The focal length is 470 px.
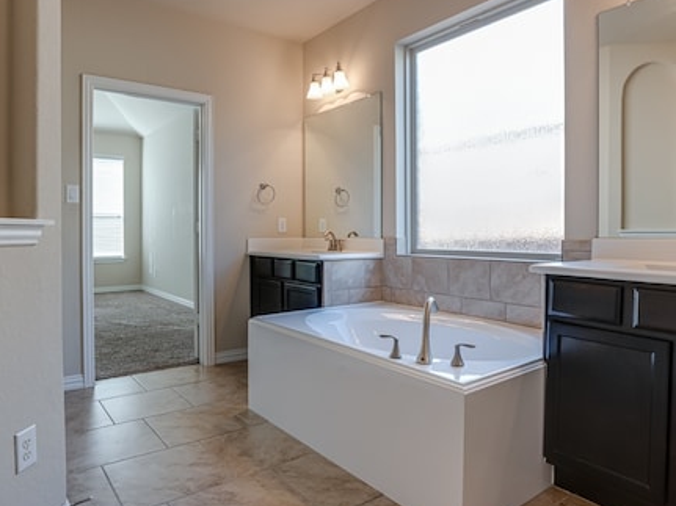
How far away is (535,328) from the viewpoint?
2363mm

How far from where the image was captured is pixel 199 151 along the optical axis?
346 centimetres

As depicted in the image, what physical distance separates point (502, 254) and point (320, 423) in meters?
1.35

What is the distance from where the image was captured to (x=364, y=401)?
75.3 inches

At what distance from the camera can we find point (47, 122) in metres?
1.42

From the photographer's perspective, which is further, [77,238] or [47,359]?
[77,238]

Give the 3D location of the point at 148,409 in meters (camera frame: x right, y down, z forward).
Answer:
(-1.07, 0.88, 2.63)

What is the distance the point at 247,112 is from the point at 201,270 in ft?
4.23

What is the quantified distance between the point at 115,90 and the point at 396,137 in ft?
6.29

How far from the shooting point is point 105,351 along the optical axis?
3.81 metres

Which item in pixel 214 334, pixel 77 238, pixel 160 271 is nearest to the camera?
pixel 77 238

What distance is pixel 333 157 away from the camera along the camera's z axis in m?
3.63

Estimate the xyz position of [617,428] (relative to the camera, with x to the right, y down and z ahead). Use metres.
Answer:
(0.96, 0.60, 1.66)

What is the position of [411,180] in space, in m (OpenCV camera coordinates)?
(0.50, -0.50, 3.18)

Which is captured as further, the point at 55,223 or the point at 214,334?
the point at 214,334

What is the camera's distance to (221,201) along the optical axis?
3.53 m

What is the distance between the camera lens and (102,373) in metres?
3.26

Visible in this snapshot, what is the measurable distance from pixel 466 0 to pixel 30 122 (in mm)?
2327

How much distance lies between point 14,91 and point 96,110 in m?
4.90

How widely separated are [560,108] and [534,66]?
299 mm

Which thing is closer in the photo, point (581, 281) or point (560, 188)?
point (581, 281)

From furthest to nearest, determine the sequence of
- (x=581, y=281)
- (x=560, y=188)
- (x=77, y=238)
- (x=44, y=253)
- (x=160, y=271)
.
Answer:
(x=160, y=271), (x=77, y=238), (x=560, y=188), (x=581, y=281), (x=44, y=253)

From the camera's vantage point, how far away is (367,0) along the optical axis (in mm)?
3204
